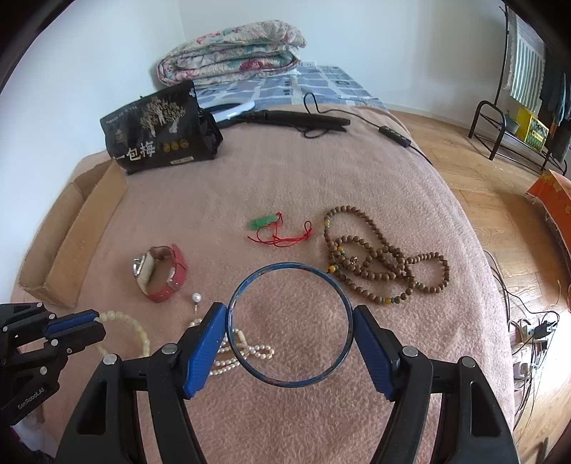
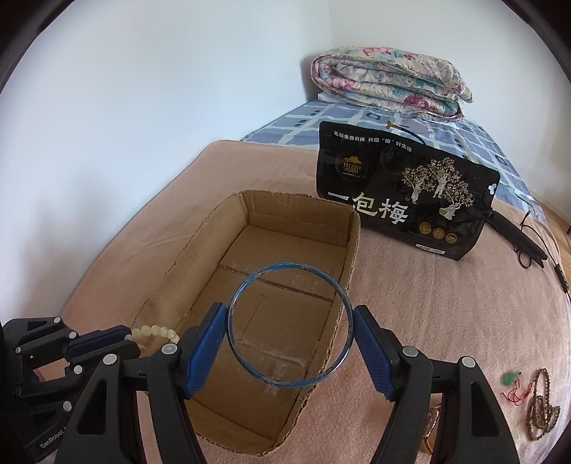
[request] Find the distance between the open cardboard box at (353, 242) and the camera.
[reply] 21.7 cm
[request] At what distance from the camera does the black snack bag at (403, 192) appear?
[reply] 24.0 cm
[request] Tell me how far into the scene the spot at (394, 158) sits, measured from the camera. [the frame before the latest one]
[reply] 30.8 cm
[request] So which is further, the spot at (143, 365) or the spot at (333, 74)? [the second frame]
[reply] the spot at (333, 74)
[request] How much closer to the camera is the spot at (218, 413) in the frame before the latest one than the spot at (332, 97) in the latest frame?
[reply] 70.9 cm
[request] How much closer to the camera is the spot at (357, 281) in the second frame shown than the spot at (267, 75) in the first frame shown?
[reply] 57.9 cm
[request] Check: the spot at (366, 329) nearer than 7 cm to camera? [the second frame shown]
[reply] no
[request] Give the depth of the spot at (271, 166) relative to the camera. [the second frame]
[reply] 44.1 cm
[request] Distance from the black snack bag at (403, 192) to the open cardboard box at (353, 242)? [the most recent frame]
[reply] 10.2 cm
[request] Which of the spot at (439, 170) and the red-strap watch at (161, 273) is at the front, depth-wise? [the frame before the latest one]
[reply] the red-strap watch at (161, 273)
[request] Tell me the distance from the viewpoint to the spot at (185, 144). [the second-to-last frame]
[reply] 30.7 cm
